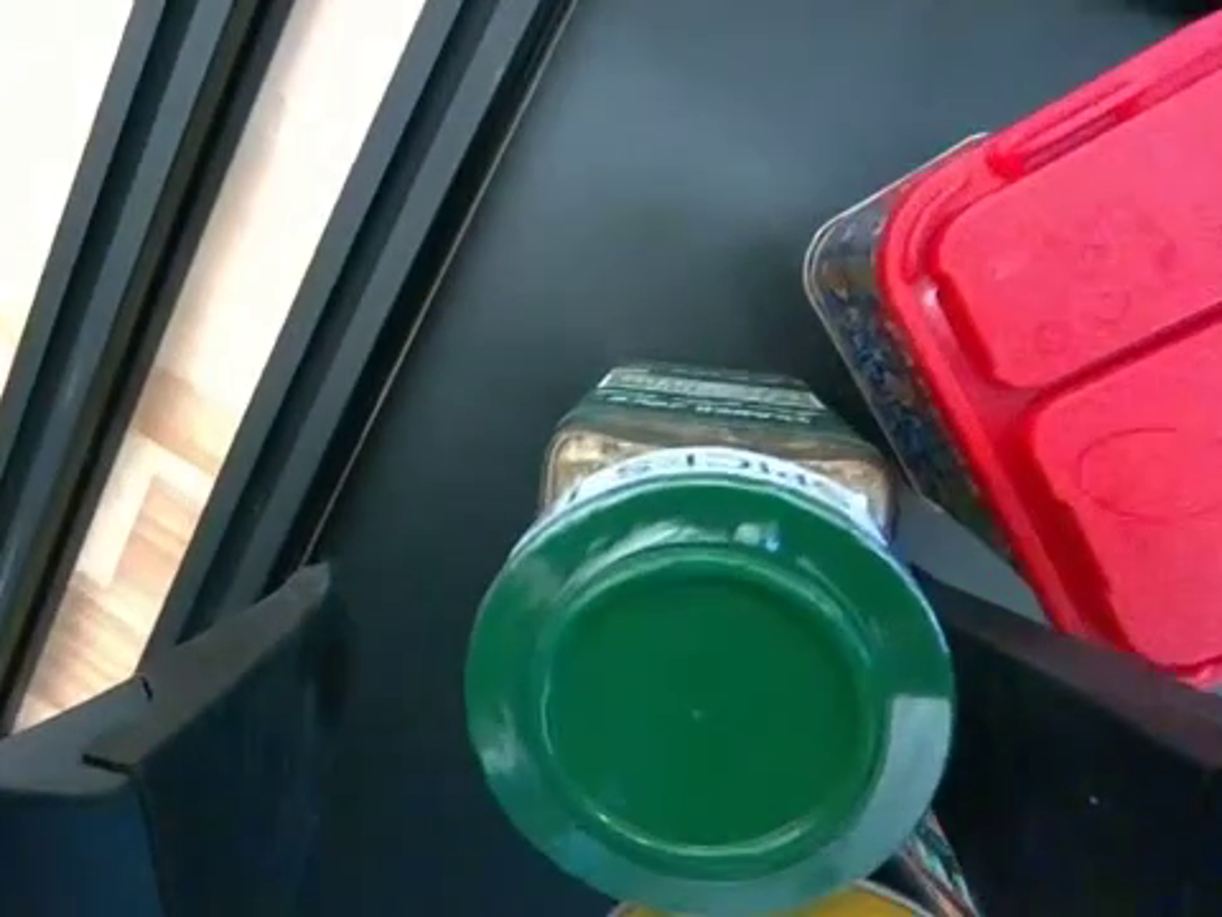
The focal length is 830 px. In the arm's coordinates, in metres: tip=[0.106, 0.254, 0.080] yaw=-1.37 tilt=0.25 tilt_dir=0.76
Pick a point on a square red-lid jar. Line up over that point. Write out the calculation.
Square red-lid jar: at (1136, 332)
Where the gripper would land: (608, 610)
Offset right in the picture ~ 0.056 m
Offset up in the picture ~ 0.036 m
Picture right, in the arm's axes = (cos(yaw), sin(yaw)) = (cos(-1.37), sin(-1.37)) = (0.199, -0.980)
Picture up, in the arm's axes = (-sin(yaw), cos(yaw)) = (0.980, 0.199)
Move = offset right * picture right + offset up * picture up = 0.056 * (0.199, -0.980) + 0.036 * (0.980, 0.199) = (0.046, -0.048) m
Goal = tip + move = (0.106, 0.254) + (0.046, -0.048) = (0.152, 0.206) m
Distance to move = sqrt(0.046**2 + (-0.048)**2) = 0.066 m
Lined up before the move (within 0.02 m)? 0.066 >= 0.02, so no
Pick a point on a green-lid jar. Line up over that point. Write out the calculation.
Green-lid jar: at (711, 689)
Where the gripper would land: (608, 610)
Offset right in the picture ~ 0.011 m
Offset up in the picture ~ 0.004 m
Picture right, in the arm's axes = (cos(yaw), sin(yaw)) = (cos(-1.37), sin(-1.37)) = (0.199, -0.980)
Picture up, in the arm's axes = (-sin(yaw), cos(yaw)) = (0.980, 0.199)
Move = offset right * picture right + offset up * picture up = 0.011 * (0.199, -0.980) + 0.004 * (0.980, 0.199) = (0.006, -0.010) m
Goal = tip + move = (0.106, 0.254) + (0.006, -0.010) = (0.112, 0.244) m
Distance to move = sqrt(0.006**2 + (-0.010)**2) = 0.012 m
Lined up before the move (within 0.02 m)? 0.012 < 0.02, so yes
